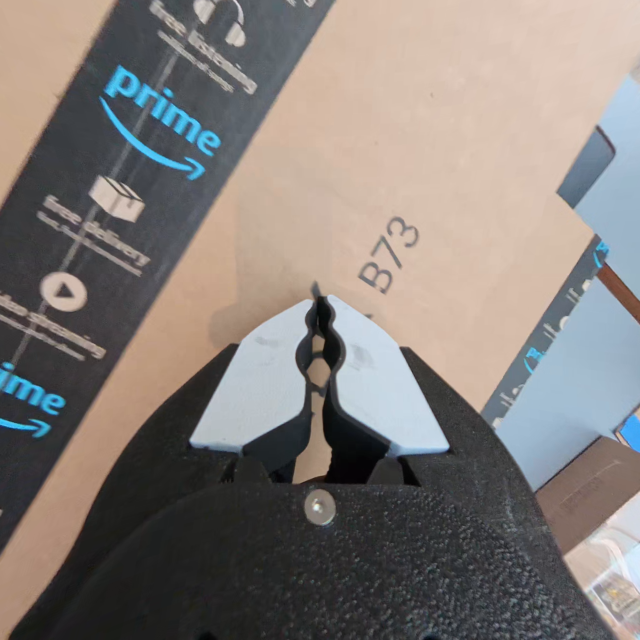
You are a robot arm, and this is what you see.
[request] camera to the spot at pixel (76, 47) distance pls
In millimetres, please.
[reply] 116 mm
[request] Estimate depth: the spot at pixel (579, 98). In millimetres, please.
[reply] 160 mm
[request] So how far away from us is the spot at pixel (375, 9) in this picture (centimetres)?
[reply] 13.2 cm
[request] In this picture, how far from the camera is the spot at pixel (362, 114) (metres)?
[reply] 0.138 m
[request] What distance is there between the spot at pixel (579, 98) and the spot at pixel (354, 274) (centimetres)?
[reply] 17.3 cm
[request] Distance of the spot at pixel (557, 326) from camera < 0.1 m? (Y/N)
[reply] N
